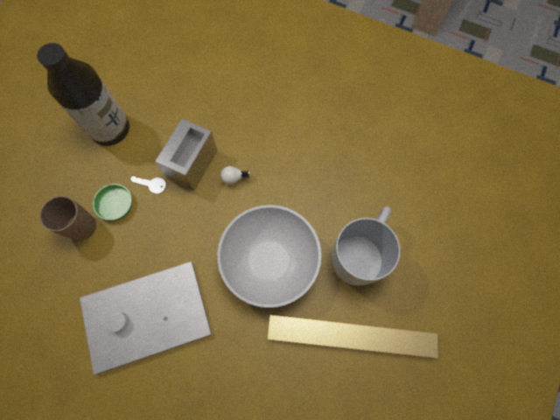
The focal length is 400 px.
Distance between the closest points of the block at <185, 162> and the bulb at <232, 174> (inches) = 1
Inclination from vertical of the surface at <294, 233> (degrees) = 40
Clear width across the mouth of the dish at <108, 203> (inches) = 2
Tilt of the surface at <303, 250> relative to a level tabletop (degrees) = 47
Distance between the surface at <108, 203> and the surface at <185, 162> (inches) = 5
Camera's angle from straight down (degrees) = 18
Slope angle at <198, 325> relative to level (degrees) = 0
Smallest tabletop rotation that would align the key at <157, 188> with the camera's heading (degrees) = 73
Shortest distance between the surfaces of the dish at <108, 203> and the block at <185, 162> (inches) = 2
